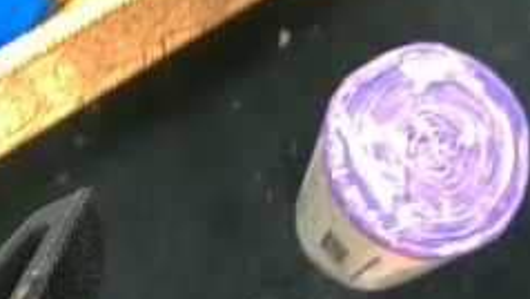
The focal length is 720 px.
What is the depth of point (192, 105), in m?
0.316
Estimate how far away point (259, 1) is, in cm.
32.8
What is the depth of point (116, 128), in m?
0.310
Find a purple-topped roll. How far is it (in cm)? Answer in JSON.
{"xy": [417, 172], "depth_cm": 20.4}
